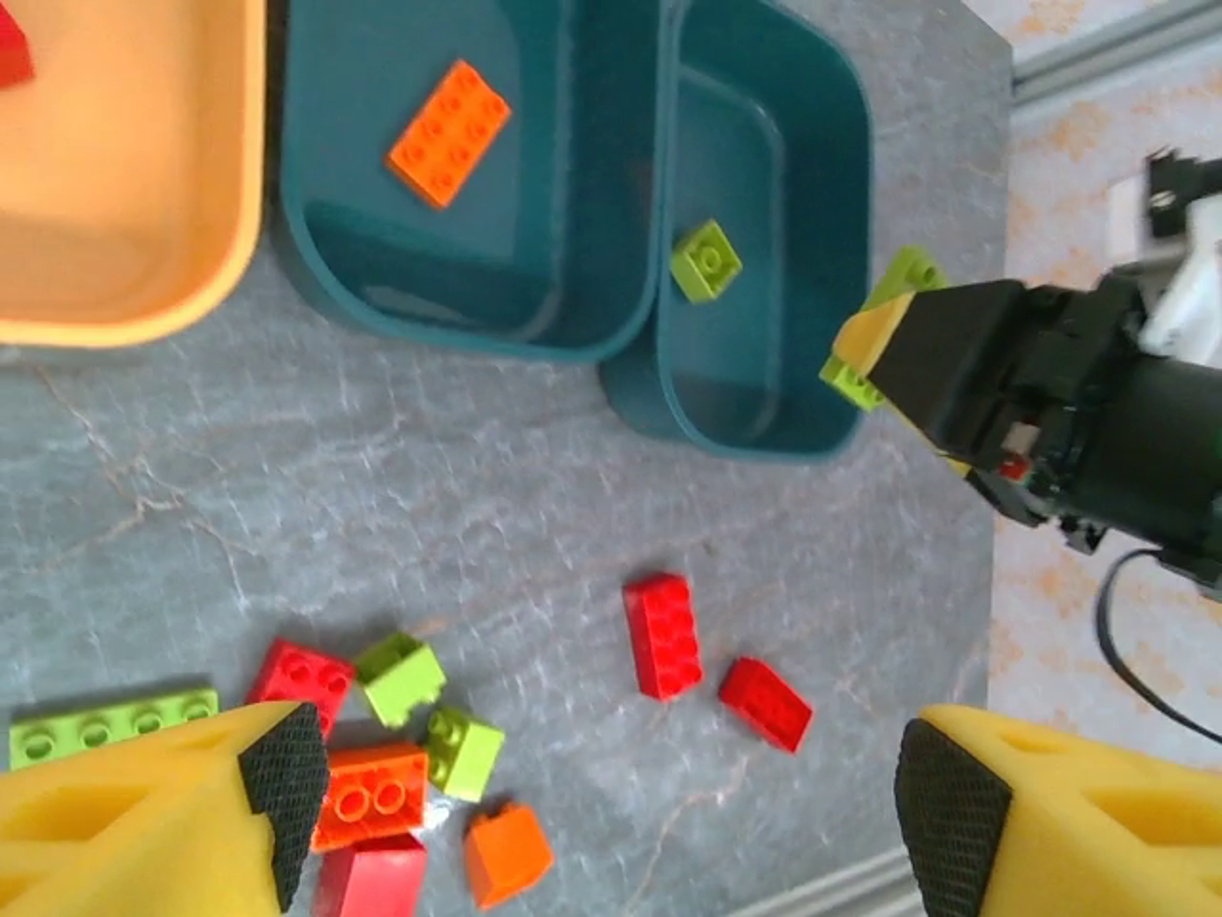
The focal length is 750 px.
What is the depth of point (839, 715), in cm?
53.4
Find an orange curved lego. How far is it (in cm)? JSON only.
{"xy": [434, 157], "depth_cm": 33.6}
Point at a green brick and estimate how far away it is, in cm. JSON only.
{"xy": [401, 677], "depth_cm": 30.9}
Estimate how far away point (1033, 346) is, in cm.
24.6
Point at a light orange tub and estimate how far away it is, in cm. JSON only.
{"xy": [134, 138], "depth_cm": 27.5}
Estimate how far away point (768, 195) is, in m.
0.483
